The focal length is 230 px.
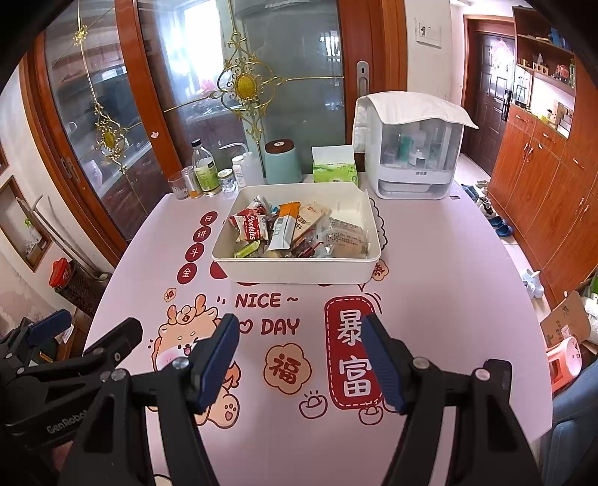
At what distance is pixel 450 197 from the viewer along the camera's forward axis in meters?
0.60

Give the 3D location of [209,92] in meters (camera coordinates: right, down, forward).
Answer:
(-0.282, -0.511, 0.533)

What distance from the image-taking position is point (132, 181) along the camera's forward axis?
0.79m

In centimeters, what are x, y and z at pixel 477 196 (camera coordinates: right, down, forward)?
(172.7, -59.3, 167.5)

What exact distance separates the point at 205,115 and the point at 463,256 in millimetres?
850

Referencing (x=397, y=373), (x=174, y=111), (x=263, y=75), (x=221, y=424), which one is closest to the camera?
(x=397, y=373)

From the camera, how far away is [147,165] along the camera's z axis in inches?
29.24

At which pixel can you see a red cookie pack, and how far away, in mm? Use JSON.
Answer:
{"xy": [249, 224], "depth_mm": 488}

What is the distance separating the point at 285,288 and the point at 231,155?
533mm

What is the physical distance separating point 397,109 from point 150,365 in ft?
2.52

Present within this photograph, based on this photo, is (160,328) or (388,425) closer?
(388,425)

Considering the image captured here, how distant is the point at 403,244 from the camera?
1.620 feet

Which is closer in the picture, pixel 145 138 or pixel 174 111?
pixel 174 111

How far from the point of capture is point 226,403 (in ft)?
1.02

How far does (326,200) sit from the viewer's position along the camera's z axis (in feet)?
1.85

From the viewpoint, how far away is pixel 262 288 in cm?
45.8

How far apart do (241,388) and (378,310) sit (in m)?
0.28

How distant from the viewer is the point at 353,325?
0.39m
